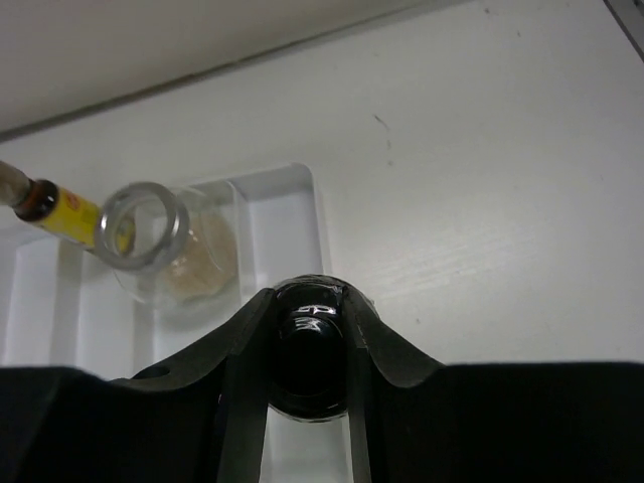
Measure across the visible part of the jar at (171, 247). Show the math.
Actual span ≈ 11.7 cm
Opposite edges: (123, 188), (211, 297)
Span in pixels = √((211 − 123)² + (297 − 188)²) = 140 px
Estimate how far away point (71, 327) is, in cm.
37.8
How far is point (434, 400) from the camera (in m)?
0.034
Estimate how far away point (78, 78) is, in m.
0.445
